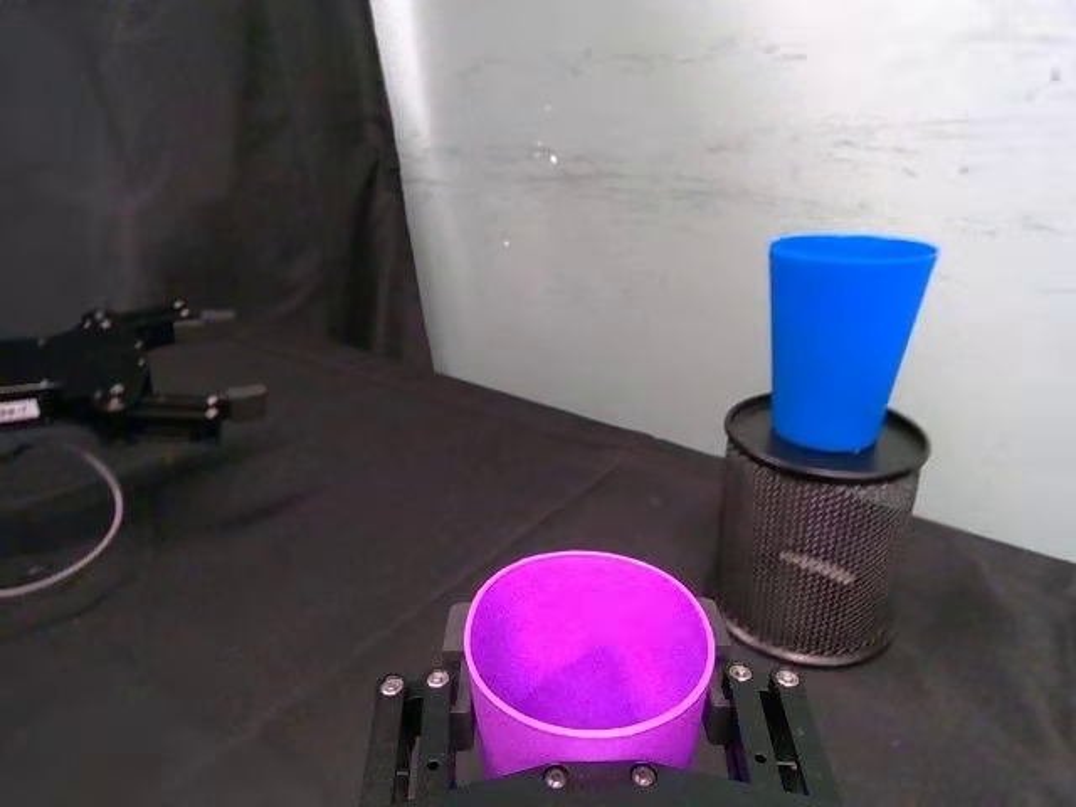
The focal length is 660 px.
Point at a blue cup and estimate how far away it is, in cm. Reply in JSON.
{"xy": [846, 340], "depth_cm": 25.2}
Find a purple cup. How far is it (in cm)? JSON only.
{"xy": [589, 661], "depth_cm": 16.8}
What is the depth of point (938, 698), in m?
0.27
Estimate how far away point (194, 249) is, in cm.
76.7
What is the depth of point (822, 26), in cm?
60.4
